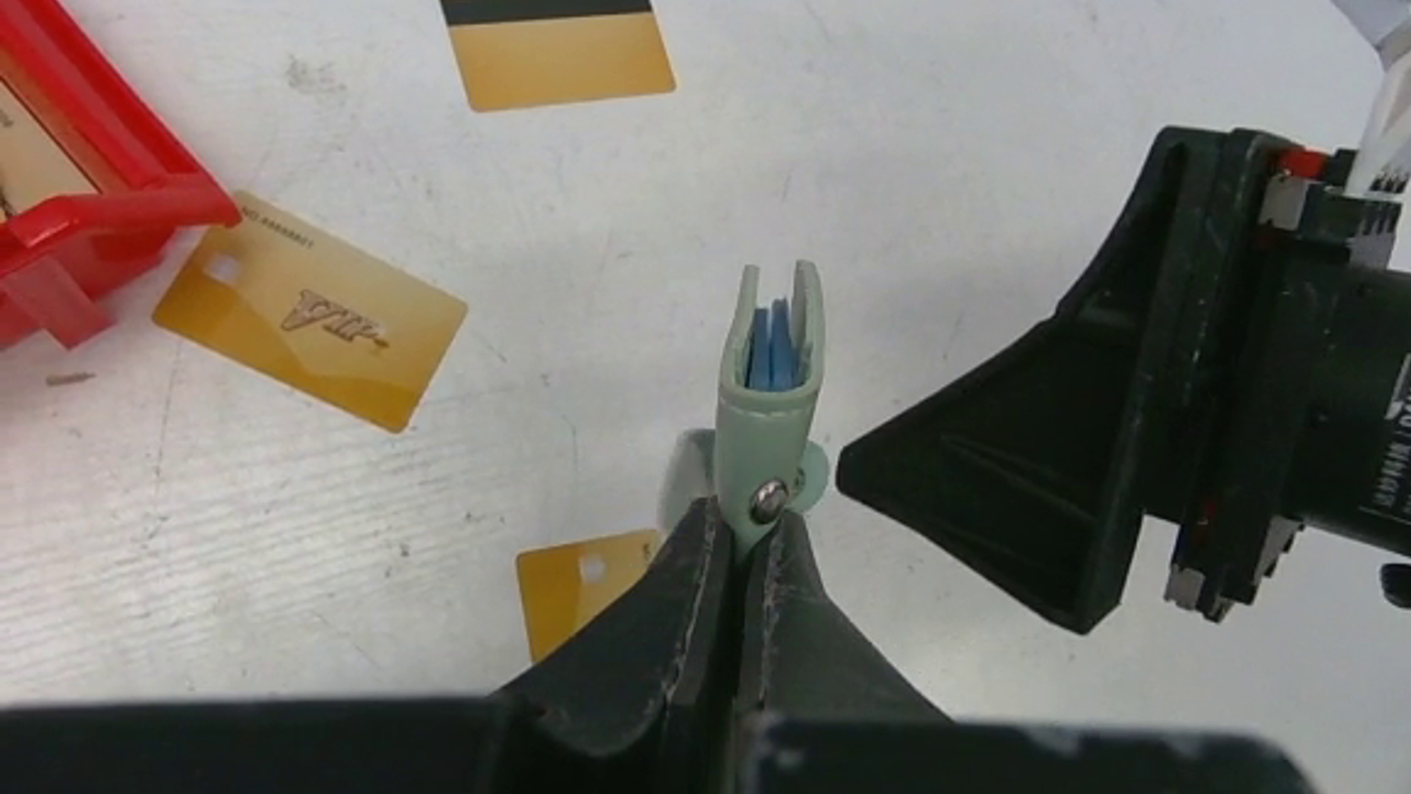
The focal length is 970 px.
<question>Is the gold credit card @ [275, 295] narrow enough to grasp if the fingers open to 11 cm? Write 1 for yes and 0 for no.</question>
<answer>1</answer>
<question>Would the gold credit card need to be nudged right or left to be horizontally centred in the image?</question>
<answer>Right.</answer>
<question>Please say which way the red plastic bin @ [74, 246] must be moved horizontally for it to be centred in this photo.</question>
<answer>Right.</answer>
